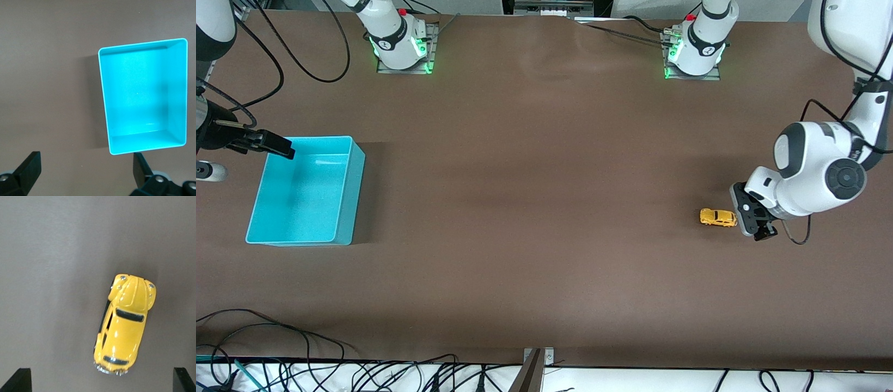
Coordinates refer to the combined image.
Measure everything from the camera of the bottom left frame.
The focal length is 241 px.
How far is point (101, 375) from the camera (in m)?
0.271
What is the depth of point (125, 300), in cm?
22.0
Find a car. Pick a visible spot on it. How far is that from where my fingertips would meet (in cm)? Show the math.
Where the fingertips would meet: at (102, 372), depth: about 16.4 cm
Car: at (125, 324), depth: about 22.1 cm
Forward = object depth - fingertip depth = 22.1 - 16.4 = 5.7 cm
Right of the fingertips: about 1.7 cm
Down from the fingertips: about -2.4 cm
Distance = sqrt(forward^2 + right^2 + down^2) = sqrt(5.7^2 + 1.7^2 + (-2.4)^2) = 6.4 cm
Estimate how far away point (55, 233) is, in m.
0.250
